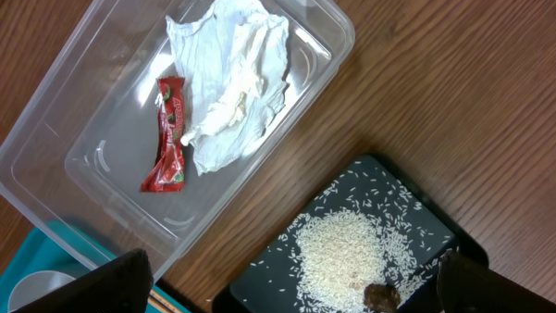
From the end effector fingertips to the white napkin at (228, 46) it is 11 inches.
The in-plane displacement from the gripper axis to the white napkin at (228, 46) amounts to 3 inches to the left and 2 inches up.
